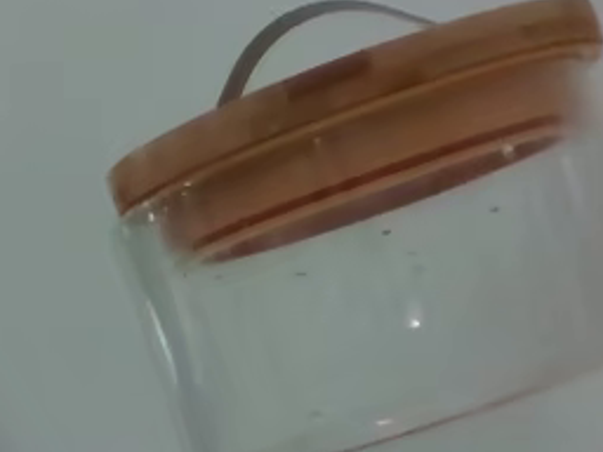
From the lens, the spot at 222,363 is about 39.0 cm away.
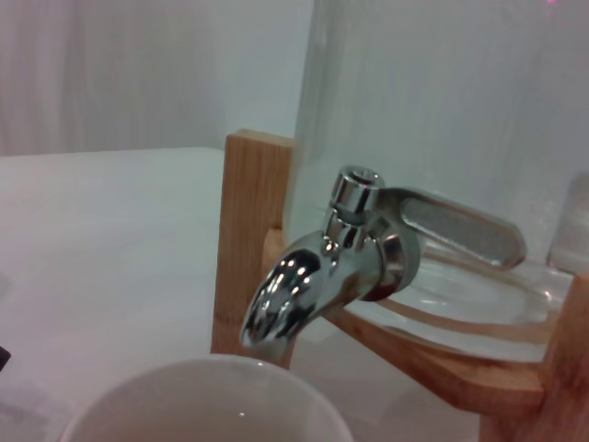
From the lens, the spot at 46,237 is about 46.6 cm away.
